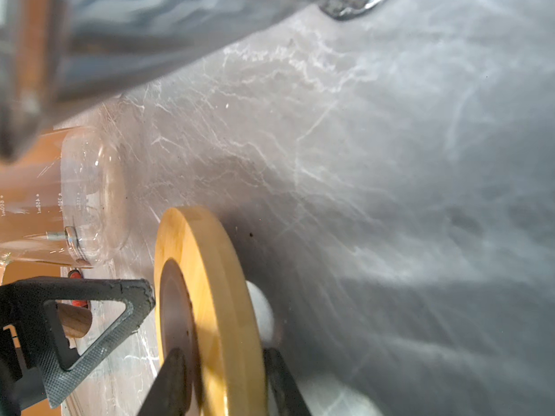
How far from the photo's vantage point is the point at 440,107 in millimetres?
78

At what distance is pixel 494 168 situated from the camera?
0.238 feet

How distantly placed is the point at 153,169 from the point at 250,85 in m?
0.105

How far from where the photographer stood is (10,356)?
5.62 inches

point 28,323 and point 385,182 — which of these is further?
point 28,323

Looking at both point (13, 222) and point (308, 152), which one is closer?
point (308, 152)

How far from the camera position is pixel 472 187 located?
75 millimetres

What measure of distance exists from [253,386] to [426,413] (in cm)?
4.5

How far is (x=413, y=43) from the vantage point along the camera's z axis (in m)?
0.080

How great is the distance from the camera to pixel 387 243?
0.089 metres

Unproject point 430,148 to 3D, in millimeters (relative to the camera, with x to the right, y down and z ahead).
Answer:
(36, -14, 80)

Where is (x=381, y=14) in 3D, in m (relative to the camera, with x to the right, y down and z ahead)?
(0.027, -0.049, 0.085)

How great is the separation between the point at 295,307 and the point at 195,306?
0.038 metres

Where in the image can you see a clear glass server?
[26, 205]

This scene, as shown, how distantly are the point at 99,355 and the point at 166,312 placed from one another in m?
0.069

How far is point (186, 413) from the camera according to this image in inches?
3.71

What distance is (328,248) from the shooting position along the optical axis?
0.102 m

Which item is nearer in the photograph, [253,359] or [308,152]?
[253,359]
